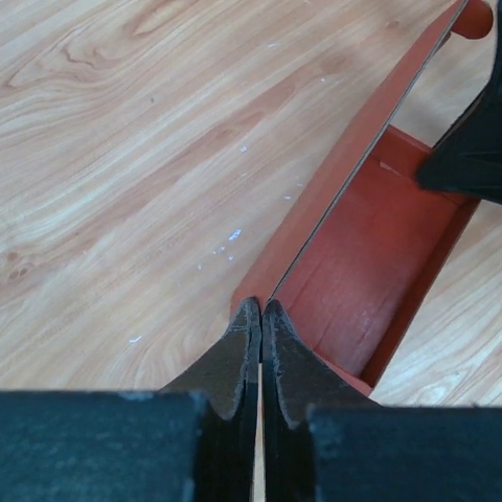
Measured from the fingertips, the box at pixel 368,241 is 124 mm away.
